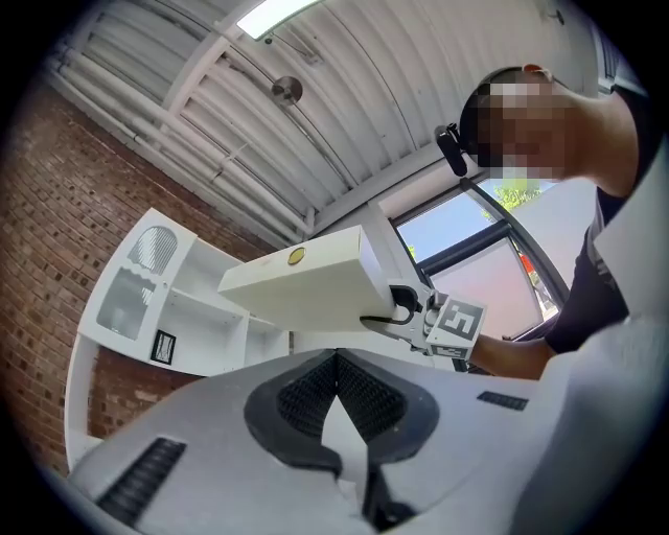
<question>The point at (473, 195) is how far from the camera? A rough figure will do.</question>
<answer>I'd say 1.3 m.</answer>
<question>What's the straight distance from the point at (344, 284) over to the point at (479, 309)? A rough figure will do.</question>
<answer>roughly 0.2 m</answer>
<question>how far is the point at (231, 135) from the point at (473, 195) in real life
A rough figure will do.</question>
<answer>Best guess: 2.5 m.</answer>
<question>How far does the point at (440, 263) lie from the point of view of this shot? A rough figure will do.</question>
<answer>It's roughly 1.3 m from the lens.</answer>
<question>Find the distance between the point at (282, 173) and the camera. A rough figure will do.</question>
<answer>Approximately 1.5 m.</answer>
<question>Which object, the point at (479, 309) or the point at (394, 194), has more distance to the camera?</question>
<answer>The point at (394, 194) lies farther out.</answer>
